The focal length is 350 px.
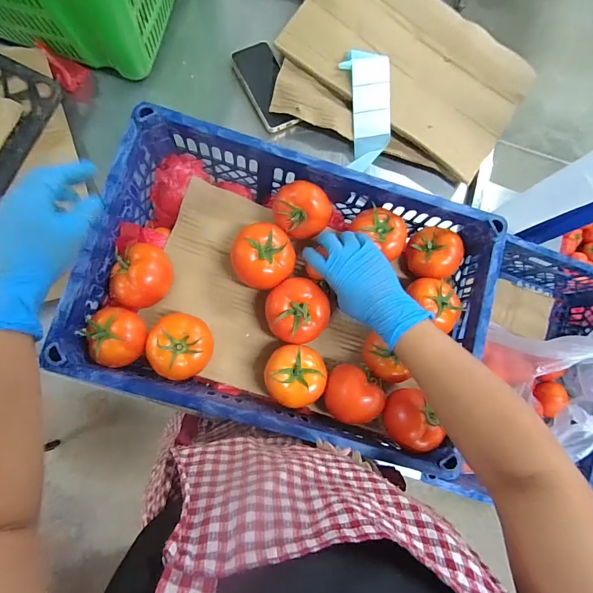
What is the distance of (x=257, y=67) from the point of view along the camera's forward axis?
0.631 metres

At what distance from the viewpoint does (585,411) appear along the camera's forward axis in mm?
568

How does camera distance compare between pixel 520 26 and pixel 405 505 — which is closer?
pixel 405 505

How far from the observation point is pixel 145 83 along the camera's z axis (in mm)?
618

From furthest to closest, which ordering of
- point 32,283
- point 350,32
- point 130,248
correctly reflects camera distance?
point 350,32 → point 130,248 → point 32,283

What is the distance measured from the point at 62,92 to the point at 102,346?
449 mm

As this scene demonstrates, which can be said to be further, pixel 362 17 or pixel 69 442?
pixel 69 442

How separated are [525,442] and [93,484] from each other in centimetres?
143.0

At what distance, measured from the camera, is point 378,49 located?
2.119 feet

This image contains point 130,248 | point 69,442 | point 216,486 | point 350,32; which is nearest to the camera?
point 216,486

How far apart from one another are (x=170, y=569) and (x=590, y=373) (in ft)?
2.684

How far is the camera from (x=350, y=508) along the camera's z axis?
20.8cm

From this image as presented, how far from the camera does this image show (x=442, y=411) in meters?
0.347

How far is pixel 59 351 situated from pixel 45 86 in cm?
45.7

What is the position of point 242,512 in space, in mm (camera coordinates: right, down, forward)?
(-33, 130, 201)

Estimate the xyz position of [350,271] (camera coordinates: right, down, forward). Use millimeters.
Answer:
(64, -30, 421)

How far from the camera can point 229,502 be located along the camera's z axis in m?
0.211

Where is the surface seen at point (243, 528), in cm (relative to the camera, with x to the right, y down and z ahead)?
(-3.1, 13.3, 19.1)

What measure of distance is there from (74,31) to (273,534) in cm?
68.4

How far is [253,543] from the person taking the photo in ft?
0.598

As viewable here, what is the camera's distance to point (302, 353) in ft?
1.466

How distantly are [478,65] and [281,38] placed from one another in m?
0.365

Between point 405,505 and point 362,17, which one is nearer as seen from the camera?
point 405,505
